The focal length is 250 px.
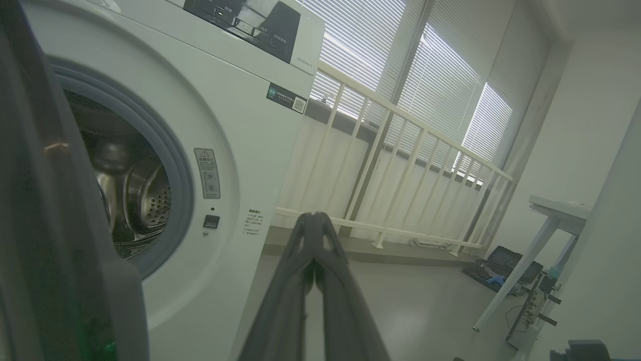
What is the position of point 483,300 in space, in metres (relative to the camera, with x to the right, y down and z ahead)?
(1.176, 0.764, 1.750)

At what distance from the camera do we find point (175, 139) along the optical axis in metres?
0.35

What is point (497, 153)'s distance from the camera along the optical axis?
98.19 inches

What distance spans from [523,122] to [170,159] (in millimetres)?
3276

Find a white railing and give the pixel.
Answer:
(400, 165)

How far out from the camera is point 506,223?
253.6cm

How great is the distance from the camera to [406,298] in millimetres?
1408

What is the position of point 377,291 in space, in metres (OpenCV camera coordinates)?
(0.318, 0.543, 1.371)

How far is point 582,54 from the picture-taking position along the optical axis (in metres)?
2.21

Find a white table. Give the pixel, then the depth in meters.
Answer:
(556, 210), 1.104 meters

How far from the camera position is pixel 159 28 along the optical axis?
0.960 feet

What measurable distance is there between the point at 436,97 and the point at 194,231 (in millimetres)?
2034

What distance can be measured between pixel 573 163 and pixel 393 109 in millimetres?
2018

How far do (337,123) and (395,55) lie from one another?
638mm

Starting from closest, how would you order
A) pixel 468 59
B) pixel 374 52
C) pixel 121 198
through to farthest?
pixel 121 198 < pixel 374 52 < pixel 468 59

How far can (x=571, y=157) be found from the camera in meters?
2.18

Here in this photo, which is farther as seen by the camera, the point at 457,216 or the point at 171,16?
the point at 457,216

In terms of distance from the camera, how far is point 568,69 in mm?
2290

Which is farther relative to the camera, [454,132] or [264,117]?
[454,132]
